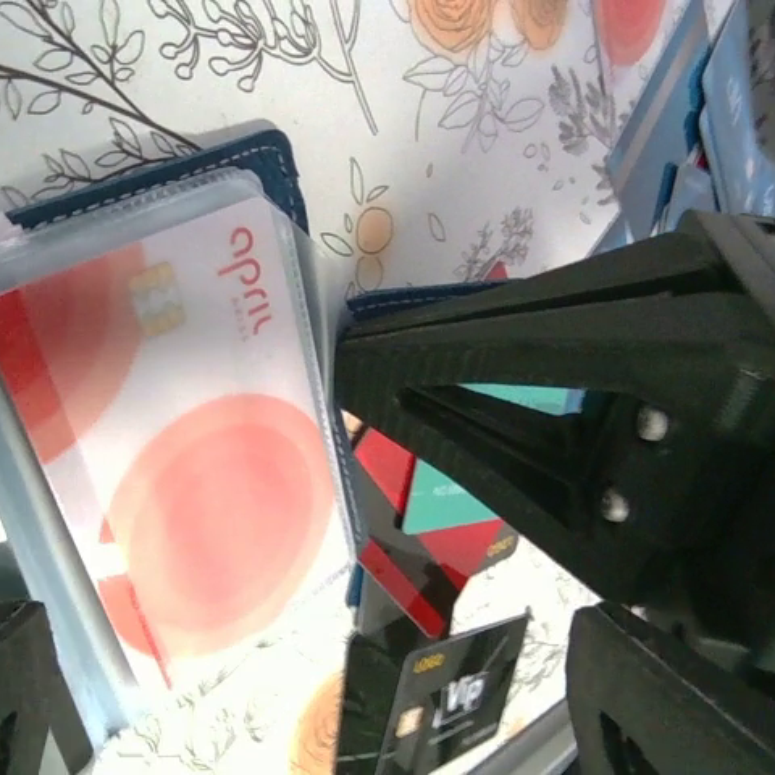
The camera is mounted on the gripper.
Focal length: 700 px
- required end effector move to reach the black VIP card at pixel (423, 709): 3.9 cm right, then 12.6 cm down, then 9.5 cm forward.
